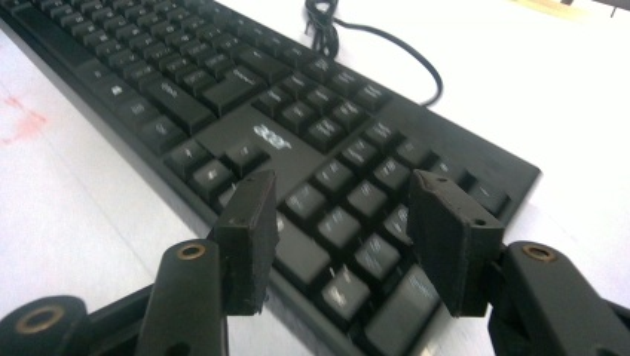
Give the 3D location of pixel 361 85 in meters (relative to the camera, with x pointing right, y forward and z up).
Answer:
(0.028, 0.190, 0.054)

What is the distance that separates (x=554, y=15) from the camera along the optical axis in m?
0.313

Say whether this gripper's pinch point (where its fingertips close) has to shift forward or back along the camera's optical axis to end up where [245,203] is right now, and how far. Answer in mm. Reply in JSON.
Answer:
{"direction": "back", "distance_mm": 32}

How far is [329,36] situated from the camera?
0.734 feet

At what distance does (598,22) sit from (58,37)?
1.497 ft

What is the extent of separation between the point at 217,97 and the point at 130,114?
0.047 m

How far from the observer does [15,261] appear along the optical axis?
0.458 feet

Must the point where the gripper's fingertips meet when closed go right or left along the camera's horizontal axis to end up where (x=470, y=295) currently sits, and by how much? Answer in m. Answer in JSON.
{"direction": "right", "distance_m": 0.027}

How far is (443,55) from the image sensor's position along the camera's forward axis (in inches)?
10.08

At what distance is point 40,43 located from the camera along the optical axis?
0.223 m

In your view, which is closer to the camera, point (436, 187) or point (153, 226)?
point (436, 187)

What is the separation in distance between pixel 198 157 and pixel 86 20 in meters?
0.173

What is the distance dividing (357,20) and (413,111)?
15.4 centimetres

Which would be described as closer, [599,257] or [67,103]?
[599,257]

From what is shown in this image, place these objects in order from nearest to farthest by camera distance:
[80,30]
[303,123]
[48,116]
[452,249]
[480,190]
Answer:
1. [452,249]
2. [480,190]
3. [303,123]
4. [48,116]
5. [80,30]

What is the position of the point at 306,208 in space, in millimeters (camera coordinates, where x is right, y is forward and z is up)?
(-3, 137, -13)

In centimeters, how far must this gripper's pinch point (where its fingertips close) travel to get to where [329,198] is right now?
3.1

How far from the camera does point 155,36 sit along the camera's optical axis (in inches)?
8.89

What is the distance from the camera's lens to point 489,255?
0.235ft

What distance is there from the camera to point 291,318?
0.404 feet

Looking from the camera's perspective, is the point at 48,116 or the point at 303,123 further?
the point at 48,116

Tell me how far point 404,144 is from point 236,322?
0.364 feet

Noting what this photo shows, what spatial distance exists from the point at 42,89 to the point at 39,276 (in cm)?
14.5

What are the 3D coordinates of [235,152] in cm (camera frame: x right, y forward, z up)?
(-3.8, 15.7, 1.2)

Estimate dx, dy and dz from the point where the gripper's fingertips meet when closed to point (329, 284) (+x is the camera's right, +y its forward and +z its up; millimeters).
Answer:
(-3, 7, -33)

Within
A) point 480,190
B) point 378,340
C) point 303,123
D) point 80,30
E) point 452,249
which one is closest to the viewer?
point 452,249

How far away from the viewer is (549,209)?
16.3 cm
